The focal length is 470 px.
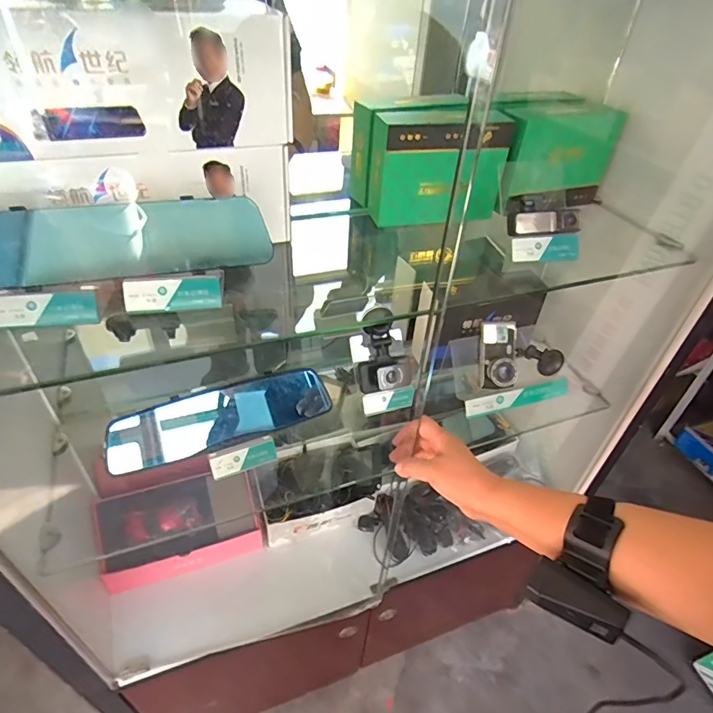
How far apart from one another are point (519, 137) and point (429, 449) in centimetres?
42.1

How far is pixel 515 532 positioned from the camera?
42.5 centimetres

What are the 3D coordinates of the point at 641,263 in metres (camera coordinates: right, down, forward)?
(0.391, -0.127, 0.649)

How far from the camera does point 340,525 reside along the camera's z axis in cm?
90.9

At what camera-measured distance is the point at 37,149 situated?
44.4 centimetres

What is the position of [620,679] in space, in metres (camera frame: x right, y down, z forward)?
(0.627, 0.768, 1.125)

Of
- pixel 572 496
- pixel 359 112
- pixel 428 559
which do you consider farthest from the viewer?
pixel 428 559

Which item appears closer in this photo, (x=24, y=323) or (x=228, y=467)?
(x=24, y=323)

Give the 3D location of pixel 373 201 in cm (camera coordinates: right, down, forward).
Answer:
(2.3, -21.0, 64.2)

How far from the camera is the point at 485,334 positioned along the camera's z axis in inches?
30.35

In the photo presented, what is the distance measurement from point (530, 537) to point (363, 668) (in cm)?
92.7

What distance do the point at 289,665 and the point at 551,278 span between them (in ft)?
3.324

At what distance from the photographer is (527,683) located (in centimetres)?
113.4

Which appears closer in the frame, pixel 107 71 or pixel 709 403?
pixel 107 71

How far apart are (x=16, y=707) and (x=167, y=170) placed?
1309 mm

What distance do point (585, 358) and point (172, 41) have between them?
2.597ft

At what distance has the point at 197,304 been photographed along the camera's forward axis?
0.473 m

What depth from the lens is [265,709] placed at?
1.051 metres

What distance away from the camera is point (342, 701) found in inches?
42.15

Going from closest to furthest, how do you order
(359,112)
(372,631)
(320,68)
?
(359,112)
(372,631)
(320,68)

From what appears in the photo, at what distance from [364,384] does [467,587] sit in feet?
2.513

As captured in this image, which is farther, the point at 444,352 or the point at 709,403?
the point at 709,403

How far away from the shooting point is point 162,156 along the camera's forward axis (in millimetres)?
484
